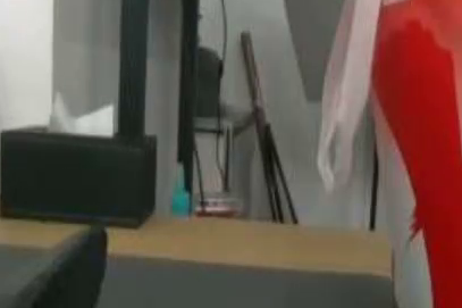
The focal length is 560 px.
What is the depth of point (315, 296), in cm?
61.2
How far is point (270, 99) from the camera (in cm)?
314.1
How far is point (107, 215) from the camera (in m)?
0.801
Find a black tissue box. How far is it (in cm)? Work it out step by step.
Location: (60, 176)
Endpoints: (0, 170), (155, 182)
Span in pixels = sqrt((155 - 0)**2 + (182 - 170)**2) = 155 px
Actual span ~ 21.6 cm
Depth = focal length * actual span / span in pixels = 560 * 21.6 / 155 = 78.0 cm
